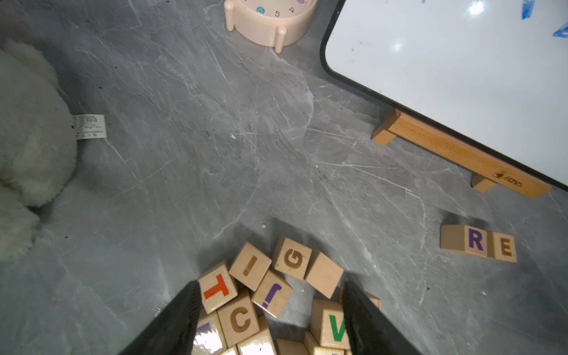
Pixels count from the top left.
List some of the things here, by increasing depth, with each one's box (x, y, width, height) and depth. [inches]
- wooden letter block: [191, 310, 36, 45], 6.6 in
- wooden letter block: [218, 291, 41, 56], 6.8 in
- wooden letter block: [198, 261, 40, 53], 6.9 in
- wooden letter block: [252, 270, 41, 48], 7.1 in
- wooden letter block: [310, 299, 40, 50], 7.2 in
- wooden letter block: [229, 242, 43, 49], 7.2 in
- wooden letter block: [272, 237, 40, 43], 7.5 in
- wooden letter block: [305, 251, 39, 47], 7.5 in
- wooden stand: [372, 109, 179, 89], 8.8 in
- wooden letter block: [440, 225, 48, 32], 8.9 in
- wooden letter block: [488, 232, 29, 31], 9.1 in
- wooden letter block: [471, 174, 27, 19], 10.6 in

